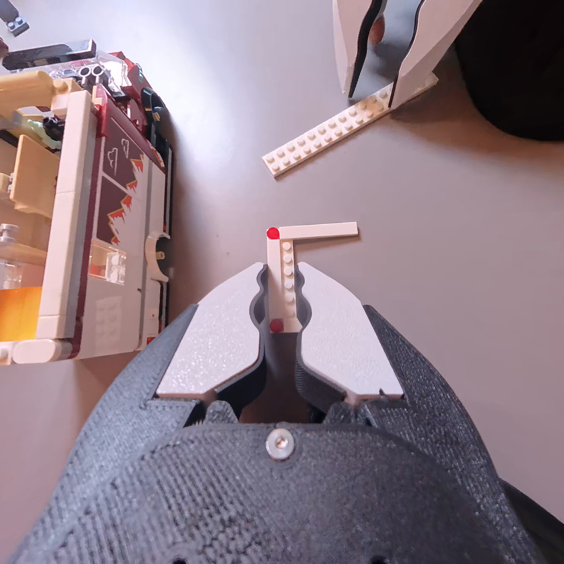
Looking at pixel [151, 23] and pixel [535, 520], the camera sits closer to pixel [535, 520].
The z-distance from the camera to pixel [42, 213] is 112 mm.
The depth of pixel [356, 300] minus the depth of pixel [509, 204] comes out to -45 mm.
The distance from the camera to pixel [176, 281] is 155 mm.
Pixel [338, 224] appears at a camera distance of 147 mm.
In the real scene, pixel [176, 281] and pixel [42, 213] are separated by 69 mm, point to point.
